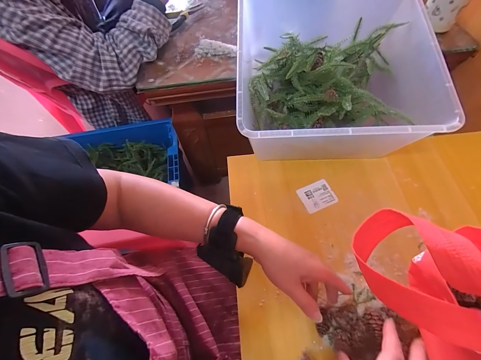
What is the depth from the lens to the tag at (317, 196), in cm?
40.9
